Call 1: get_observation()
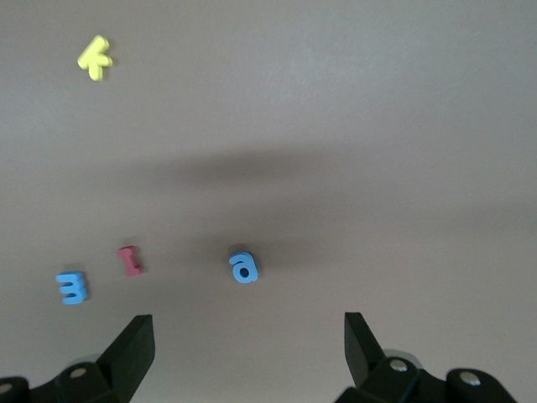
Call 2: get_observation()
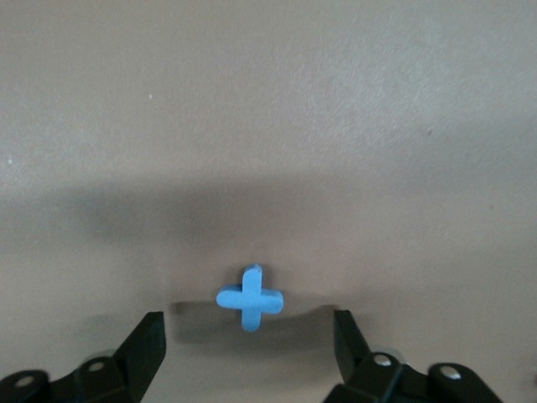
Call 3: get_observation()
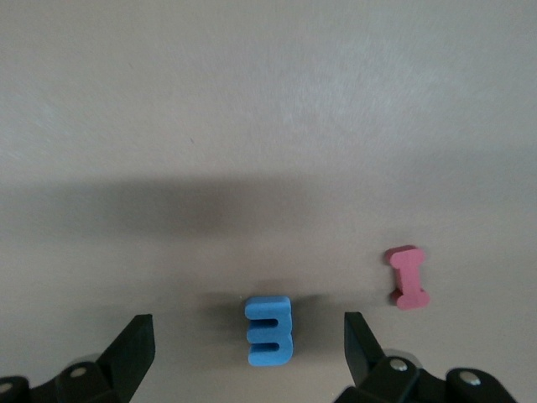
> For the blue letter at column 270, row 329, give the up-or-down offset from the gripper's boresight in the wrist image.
Should be 6 mm down.
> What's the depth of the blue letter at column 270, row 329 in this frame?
166 mm or so.
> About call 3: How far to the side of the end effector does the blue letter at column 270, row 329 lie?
11 mm to the right, more or less.
